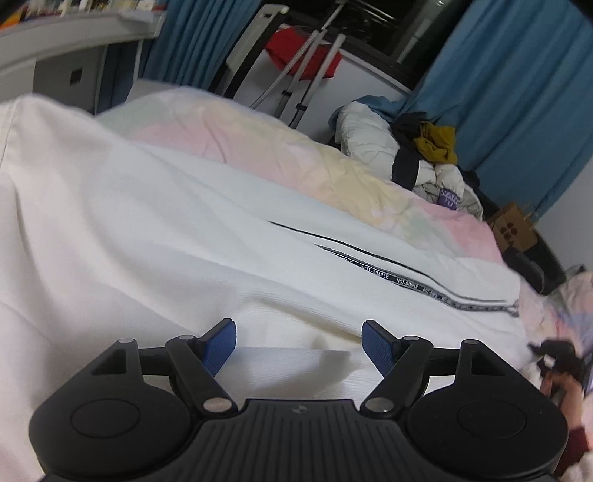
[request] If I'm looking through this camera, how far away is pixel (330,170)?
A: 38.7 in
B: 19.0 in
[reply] B
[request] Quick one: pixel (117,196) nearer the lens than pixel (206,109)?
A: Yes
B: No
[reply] A
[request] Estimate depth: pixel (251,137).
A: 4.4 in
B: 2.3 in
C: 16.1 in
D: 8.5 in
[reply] C
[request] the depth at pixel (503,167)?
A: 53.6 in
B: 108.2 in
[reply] A
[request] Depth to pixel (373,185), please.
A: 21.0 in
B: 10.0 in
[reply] A
